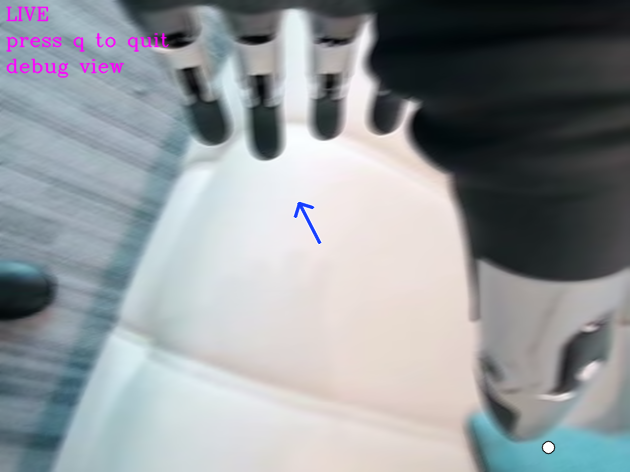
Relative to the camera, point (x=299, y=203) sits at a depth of 29.5 cm.
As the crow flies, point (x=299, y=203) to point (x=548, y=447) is 27.0 cm.
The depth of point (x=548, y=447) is 30.8 cm.
